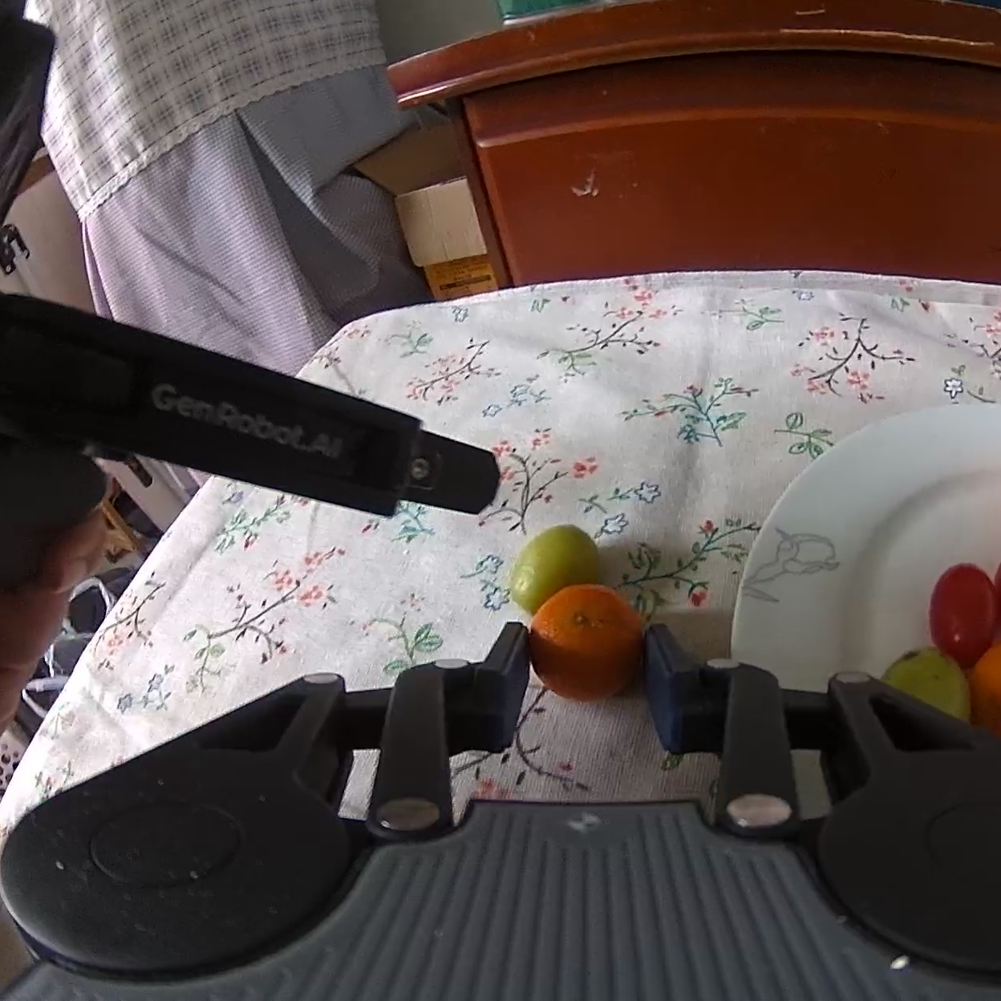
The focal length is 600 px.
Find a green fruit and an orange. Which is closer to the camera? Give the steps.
Green fruit: at (561, 557), depth ≈ 17.9 cm
Orange: at (583, 637), depth ≈ 13.2 cm
Depths: 13.2 < 17.9
Closer to the camera: orange
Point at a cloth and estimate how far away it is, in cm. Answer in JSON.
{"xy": [654, 412], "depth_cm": 24.7}
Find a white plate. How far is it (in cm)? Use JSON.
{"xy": [913, 496], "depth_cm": 17.8}
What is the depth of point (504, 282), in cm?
35.6
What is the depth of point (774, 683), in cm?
8.8
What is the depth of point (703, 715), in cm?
9.4
